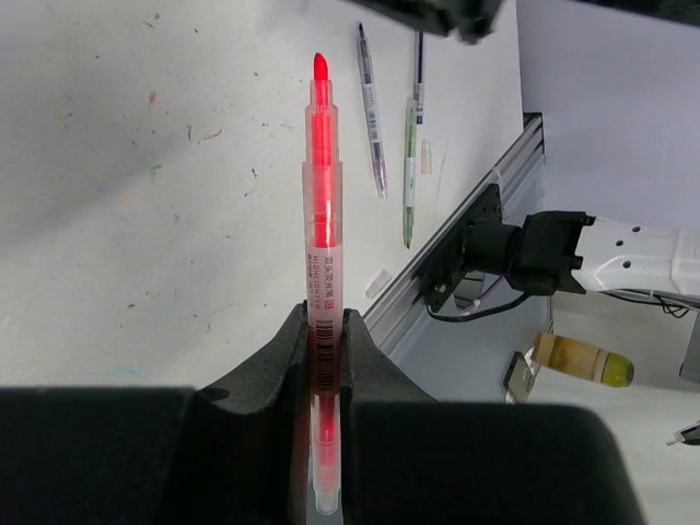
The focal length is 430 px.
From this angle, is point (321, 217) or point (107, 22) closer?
point (321, 217)

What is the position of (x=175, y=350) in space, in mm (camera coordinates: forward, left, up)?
(274, 111, -55)

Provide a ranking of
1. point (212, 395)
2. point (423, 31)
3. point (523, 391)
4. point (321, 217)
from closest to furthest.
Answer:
point (212, 395), point (321, 217), point (423, 31), point (523, 391)

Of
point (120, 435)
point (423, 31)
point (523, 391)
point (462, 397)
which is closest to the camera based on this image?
point (120, 435)

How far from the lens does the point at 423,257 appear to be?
1.591 ft

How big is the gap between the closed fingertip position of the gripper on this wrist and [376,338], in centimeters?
29.8

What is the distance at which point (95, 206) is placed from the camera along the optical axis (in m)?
0.223

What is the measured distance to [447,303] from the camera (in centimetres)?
54.7

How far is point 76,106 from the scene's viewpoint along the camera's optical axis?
0.681 feet

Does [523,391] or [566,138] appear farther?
[523,391]

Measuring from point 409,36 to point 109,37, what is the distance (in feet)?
0.881

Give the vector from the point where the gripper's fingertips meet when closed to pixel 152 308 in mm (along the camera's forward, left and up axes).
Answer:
(108, 112, -9)

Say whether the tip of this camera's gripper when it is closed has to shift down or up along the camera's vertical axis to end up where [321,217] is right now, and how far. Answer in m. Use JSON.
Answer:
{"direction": "up", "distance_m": 0.030}

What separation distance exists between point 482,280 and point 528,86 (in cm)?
31.4

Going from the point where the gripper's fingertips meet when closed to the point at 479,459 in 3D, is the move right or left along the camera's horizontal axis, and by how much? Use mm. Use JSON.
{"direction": "right", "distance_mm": 16}

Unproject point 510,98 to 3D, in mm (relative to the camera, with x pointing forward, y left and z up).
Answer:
(583, -222, 228)

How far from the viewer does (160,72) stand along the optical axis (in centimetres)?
23.4

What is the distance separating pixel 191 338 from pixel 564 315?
3.143 ft

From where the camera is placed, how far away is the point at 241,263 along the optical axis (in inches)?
11.79

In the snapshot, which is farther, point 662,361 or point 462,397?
point 662,361

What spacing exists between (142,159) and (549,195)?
70.1cm

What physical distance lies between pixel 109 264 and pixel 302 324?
0.532ft

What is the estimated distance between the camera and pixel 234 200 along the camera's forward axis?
0.939 feet

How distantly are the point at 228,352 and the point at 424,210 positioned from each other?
265mm

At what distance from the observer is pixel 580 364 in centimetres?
85.2

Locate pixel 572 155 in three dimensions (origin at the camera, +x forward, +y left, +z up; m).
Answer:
(0.685, -0.362, 0.177)

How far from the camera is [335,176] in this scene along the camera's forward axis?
0.107m
